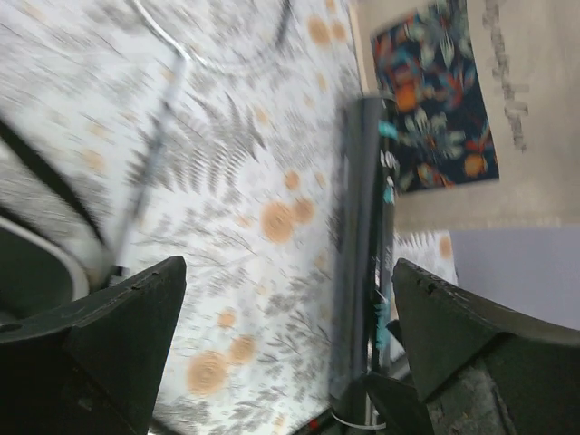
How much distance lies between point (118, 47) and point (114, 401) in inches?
12.42

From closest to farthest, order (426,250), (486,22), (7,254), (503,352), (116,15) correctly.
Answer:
1. (503,352)
2. (7,254)
3. (116,15)
4. (486,22)
5. (426,250)

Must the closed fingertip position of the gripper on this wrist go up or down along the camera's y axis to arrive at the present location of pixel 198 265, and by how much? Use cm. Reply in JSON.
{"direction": "down", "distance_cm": 2.4}

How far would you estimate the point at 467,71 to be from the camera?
406mm

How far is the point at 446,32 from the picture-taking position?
412 millimetres

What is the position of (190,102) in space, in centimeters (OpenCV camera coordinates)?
(-10.0, -11.7, 34.9)

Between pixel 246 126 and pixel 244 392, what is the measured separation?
28.2cm

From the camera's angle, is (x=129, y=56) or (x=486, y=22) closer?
(x=129, y=56)

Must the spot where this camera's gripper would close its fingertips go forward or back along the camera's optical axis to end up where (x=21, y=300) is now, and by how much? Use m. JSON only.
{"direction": "forward", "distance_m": 0.089}

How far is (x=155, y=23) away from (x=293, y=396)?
415 mm

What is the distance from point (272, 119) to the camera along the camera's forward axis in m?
0.41

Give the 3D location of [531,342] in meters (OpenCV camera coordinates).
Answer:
(0.045, 0.023, 0.066)

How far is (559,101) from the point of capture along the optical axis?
0.35m

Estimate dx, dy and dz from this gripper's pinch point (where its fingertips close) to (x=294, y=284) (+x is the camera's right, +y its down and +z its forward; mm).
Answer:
(6, 54, 263)

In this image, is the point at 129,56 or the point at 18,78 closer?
the point at 18,78

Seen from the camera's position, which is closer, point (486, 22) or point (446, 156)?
point (486, 22)

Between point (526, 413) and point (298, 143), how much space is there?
38.8cm

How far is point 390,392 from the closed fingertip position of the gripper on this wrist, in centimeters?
15.5

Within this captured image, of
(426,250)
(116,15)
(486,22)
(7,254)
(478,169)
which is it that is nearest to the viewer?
(7,254)

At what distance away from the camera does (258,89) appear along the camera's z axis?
400mm

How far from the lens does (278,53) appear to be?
0.42m

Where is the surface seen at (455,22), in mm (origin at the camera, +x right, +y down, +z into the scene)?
(189, -229, 403)

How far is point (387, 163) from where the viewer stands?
0.43 m

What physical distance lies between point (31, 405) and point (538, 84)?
0.46m

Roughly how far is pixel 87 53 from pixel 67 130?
6.9 cm

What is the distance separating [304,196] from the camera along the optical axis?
16.96 inches

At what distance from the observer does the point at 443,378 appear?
9.9 cm
